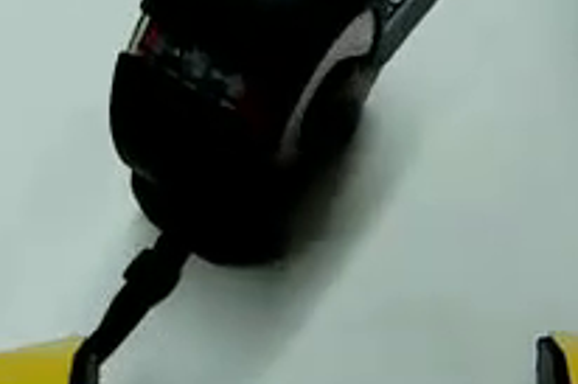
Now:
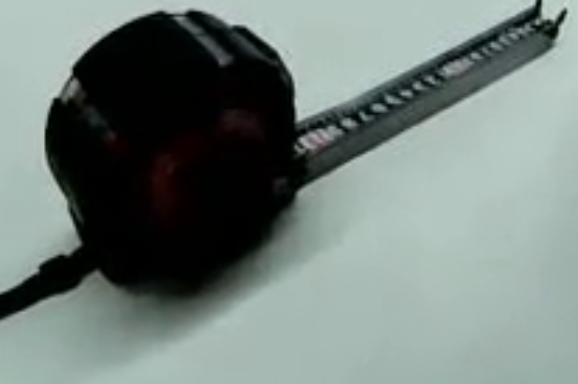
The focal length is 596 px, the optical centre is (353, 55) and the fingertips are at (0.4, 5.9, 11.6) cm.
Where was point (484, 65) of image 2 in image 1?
out of view
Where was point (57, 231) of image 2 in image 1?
[122, 224]
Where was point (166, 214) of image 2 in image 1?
[291, 157]
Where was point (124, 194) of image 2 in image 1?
[240, 152]
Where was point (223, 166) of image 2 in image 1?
[335, 89]
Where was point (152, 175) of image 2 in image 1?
[290, 116]
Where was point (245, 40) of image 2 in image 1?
out of view
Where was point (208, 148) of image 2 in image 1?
[331, 65]
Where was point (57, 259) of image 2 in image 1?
[141, 257]
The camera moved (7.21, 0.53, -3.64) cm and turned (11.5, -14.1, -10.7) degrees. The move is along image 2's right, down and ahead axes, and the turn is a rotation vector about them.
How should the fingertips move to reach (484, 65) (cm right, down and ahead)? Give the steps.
Match in image 1: out of view, so can't triangulate
Depth ≈ 32.5 cm
Right of the camera = (x - centre x) * depth / focal length = (484 - 353) * 32.5 / 596 = 7.1 cm
Down from the camera = (y - centre y) * depth / focal length = (65 - 55) * 32.5 / 596 = 0.5 cm
From the fingertips = (right, down, depth) - fingertips = (7.1, 0.5, 32.5) - (0.4, 5.9, 11.6) = (6.7, -5.4, 20.9) cm
Between the fingers? no
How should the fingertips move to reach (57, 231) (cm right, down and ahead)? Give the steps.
Match in image 1: (122, 224)
Lens distortion: too large to triangulate
Depth ≈ 20.4 cm
Right of the camera ≈ -11.5 cm
Down from the camera ≈ 6.8 cm
From the fingertips = (right, down, depth) - fingertips = (-11.5, 6.8, 20.4) - (0.4, 5.9, 11.6) = (-11.9, 0.9, 8.8) cm
Between the fingers? no
